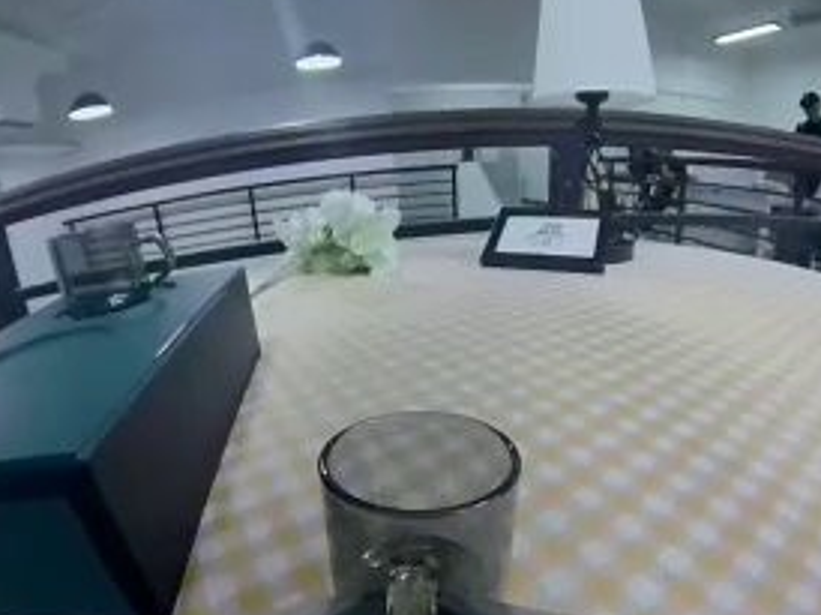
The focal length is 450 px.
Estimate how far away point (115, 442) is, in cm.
10.9
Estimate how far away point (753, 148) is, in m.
0.849
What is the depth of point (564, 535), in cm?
14.7
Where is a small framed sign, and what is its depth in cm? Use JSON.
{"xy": [525, 238], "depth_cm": 53.0}
